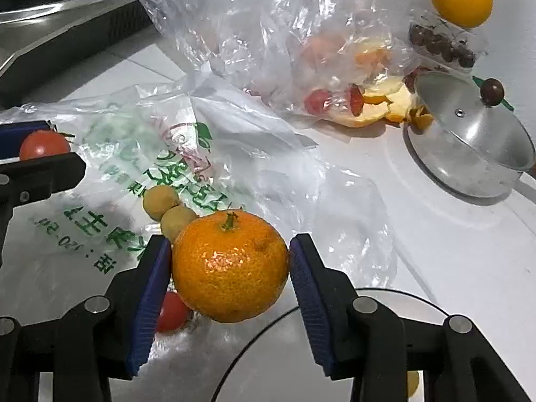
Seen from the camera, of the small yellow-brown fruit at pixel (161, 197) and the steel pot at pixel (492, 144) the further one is the steel pot.
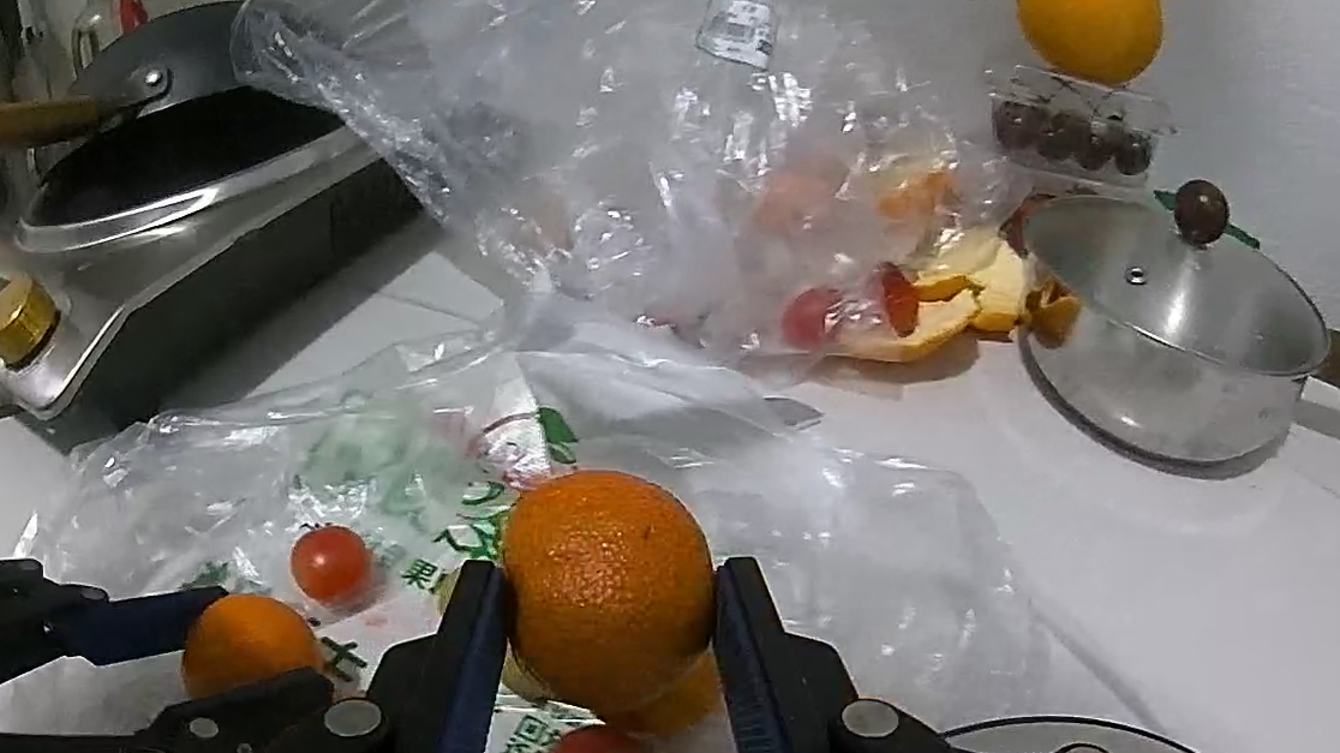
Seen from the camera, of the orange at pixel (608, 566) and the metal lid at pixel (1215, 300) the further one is the metal lid.
